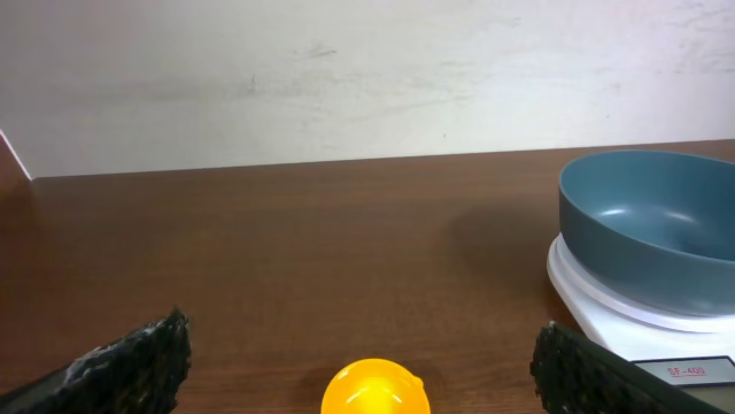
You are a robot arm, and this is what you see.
Would panning the wrist camera slightly left bring the scale at 680,345 nearer the image centre? Answer in JSON.
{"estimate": "no"}
Would shoving the scale at 680,345 rightward bring it closer to the middle of the picture? Answer in JSON.
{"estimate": "no"}
